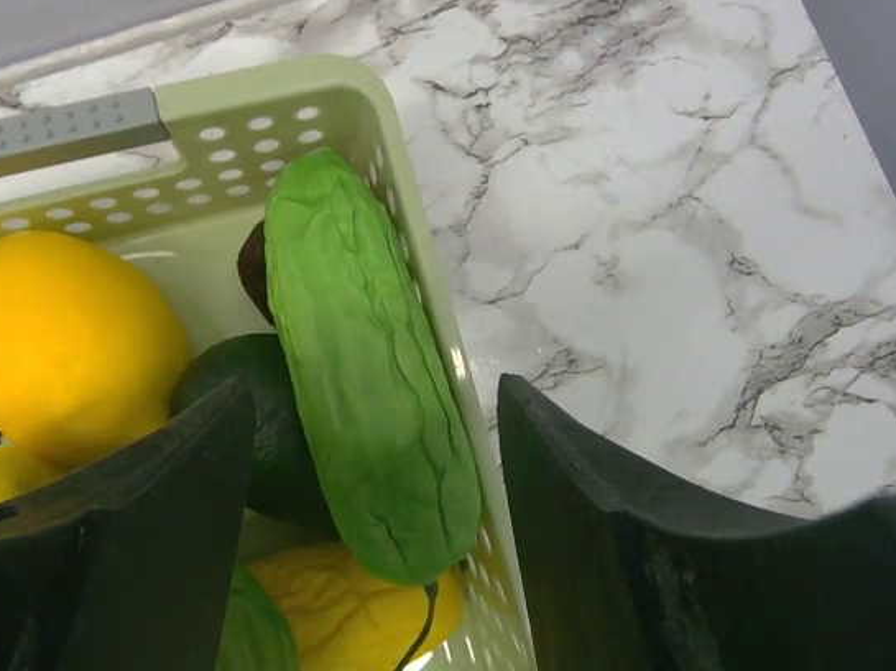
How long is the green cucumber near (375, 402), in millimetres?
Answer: 122 millimeters end to end.
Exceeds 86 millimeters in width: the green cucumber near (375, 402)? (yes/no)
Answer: No.
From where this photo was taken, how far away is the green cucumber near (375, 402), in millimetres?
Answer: I'd estimate 166 millimeters.
